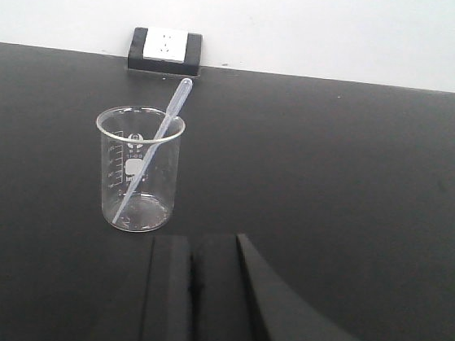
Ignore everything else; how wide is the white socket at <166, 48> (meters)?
Approx. 0.087 m.
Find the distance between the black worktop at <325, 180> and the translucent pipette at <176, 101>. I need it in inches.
Approx. 8.8 in.
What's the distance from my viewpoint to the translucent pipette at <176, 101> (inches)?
Approx. 14.9 in.
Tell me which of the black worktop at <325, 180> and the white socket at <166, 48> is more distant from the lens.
The white socket.
